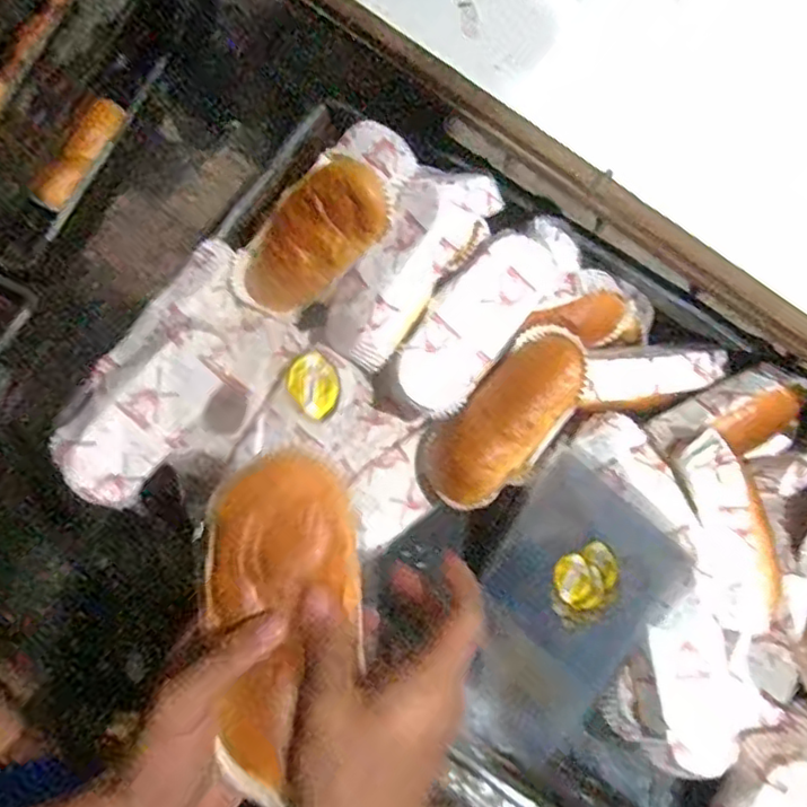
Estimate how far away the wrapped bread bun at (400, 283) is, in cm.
50.7
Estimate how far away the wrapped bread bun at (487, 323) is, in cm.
49.8
